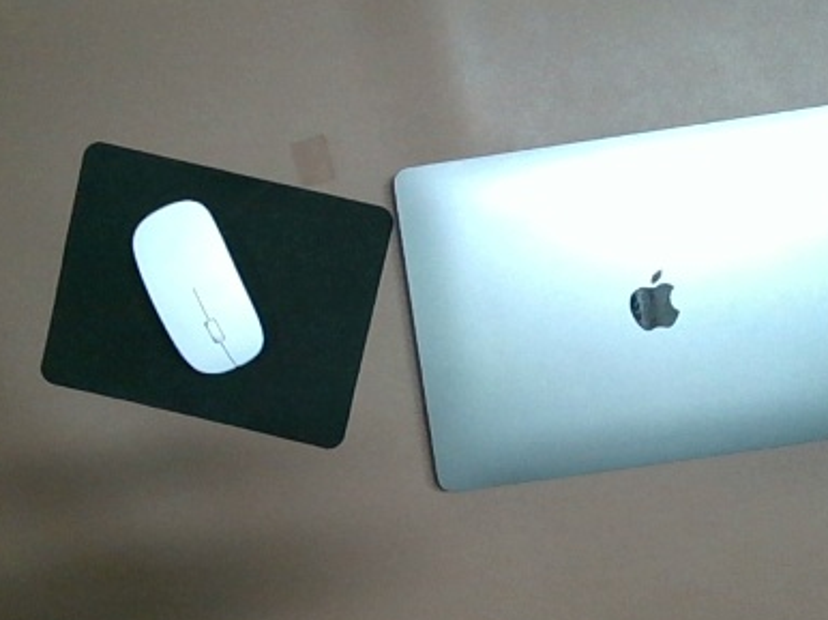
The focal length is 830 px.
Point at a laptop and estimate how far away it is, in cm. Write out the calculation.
Location: (633, 301)
Edges: (630, 136), (677, 457)
Size in the image = √((677 - 630)² + (457 - 136)²) = 324 px
Physical size ≈ 20.7 cm
Distance from the camera = focal length × physical size / size in the image = 830 × 20.7 / 324 = 53.0 cm
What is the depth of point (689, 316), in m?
0.529
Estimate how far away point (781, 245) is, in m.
0.524
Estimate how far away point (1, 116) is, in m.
0.537
